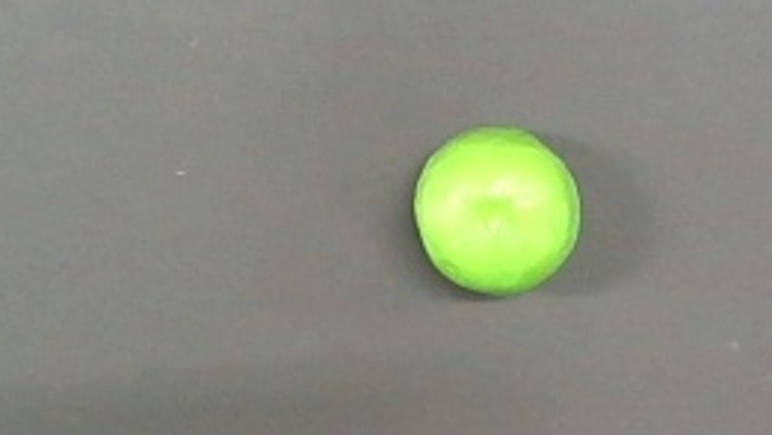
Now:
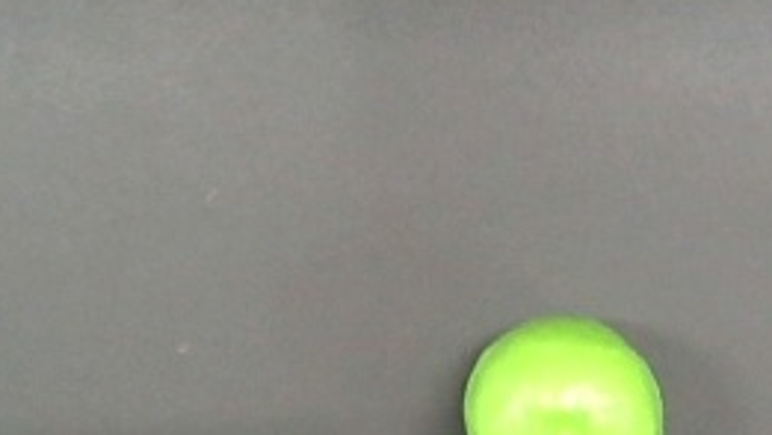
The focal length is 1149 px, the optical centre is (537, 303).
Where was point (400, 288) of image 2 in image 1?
[359, 112]
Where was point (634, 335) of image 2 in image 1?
[556, 142]
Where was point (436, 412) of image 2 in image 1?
[393, 211]
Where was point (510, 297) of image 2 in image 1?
[450, 115]
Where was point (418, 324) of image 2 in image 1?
[375, 142]
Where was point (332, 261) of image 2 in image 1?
[301, 92]
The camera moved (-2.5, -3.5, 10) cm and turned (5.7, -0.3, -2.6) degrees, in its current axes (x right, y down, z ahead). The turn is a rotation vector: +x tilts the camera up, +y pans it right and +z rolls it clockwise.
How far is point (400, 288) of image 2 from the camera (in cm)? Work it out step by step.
Match in image 1: (359, 112)
Lens distortion: small
Without the rotation = (359, 112) rotated by (-5.7, 0.3, 2.6) degrees = (373, 220)
Disparity in y = 220 - 288 = -68 px
Pixels from centre = 220 - 303 = -83 px
Depth = (focal length · move down - pixels from centre · move ahead) / disparity = (1149 · (-3.5) - (-83) · 10) / (-68) = (-4021.5 - (-830)) / (-68) = -3191.5 / (-68) = 46.9 cm
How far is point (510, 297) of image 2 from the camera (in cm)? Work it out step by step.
Match in image 1: (450, 115)
Lens distortion: small
Without the rotation = (450, 115) rotated by (-5.7, 0.3, 2.6) degrees = (463, 227)
Disparity in y = 227 - 297 = -70 px
Pixels from centre = 227 - 303 = -76 px
Depth = (focal length · move down - pixels from centre · move ahead) / disparity = (1149 · (-3.5) - (-76) · 10) / (-70) = (-4021.5 - (-760)) / (-70) = -3261.5 / (-70) = 46.6 cm
